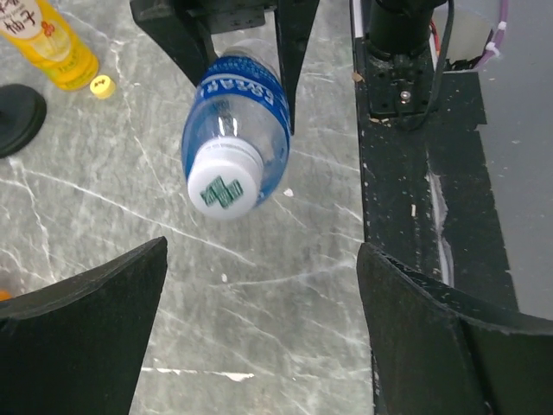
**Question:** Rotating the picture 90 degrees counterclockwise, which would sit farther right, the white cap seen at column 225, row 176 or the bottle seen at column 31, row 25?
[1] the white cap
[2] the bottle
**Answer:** [1]

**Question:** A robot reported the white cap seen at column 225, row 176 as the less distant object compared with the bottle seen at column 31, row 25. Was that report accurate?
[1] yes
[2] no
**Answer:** [1]

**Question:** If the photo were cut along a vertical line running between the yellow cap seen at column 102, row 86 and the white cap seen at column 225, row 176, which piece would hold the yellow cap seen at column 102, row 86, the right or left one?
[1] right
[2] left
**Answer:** [2]

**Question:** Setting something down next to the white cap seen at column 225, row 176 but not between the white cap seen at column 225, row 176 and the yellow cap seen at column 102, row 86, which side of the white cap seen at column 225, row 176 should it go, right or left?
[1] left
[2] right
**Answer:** [2]

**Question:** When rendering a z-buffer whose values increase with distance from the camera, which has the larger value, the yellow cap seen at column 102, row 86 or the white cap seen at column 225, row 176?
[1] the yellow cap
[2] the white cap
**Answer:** [1]

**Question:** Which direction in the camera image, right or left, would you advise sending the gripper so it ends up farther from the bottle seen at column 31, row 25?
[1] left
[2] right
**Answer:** [2]

